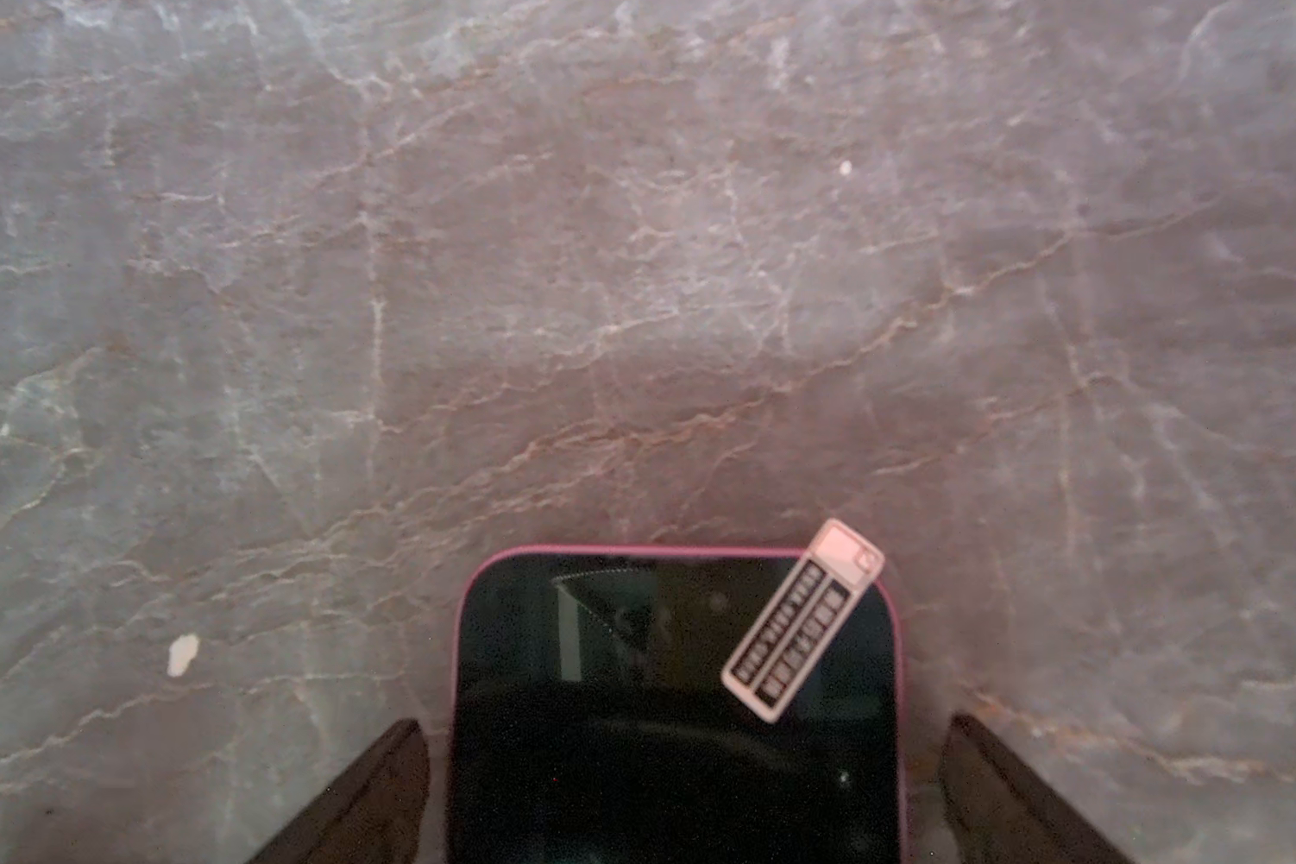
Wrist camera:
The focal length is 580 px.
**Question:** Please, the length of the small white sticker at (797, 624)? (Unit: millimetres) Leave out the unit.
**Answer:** 30

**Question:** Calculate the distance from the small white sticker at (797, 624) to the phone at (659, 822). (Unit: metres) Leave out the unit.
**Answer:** 0.04

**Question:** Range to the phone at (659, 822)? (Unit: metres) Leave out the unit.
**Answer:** 0.09

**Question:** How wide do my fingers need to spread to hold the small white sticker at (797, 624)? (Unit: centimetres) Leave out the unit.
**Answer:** 1

